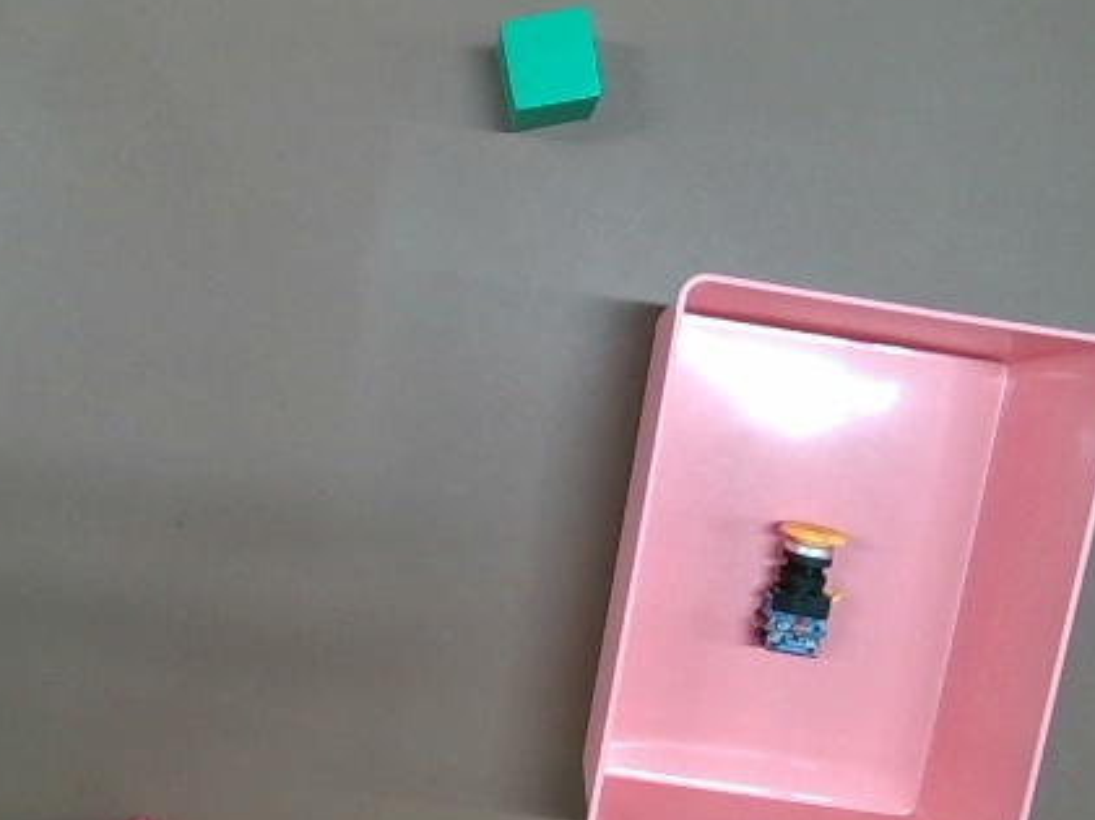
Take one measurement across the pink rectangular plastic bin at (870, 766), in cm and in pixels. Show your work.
Physical size ≈ 25.6 cm
Edge pixels: (621, 558), (1067, 633)
Size in pixels = √((1067 - 621)² + (633 - 558)²) = 452 px
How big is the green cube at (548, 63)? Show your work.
Physical size ≈ 5.6 cm
Edge pixels: (540, 15), (558, 120)
Size in pixels = √((558 - 540)² + (120 - 15)²) = 107 px
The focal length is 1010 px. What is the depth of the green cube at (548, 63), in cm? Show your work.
Distance = focal length · physical size / size in pixels = 1010 · 5.6 / 107 = 52.9 cm
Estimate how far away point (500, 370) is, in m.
0.619
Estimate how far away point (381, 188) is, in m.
0.605
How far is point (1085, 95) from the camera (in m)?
0.594
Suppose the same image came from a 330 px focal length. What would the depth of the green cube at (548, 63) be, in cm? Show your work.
Distance = focal length · physical size / size in pixels = 330 · 5.6 / 107 = 17.3 cm
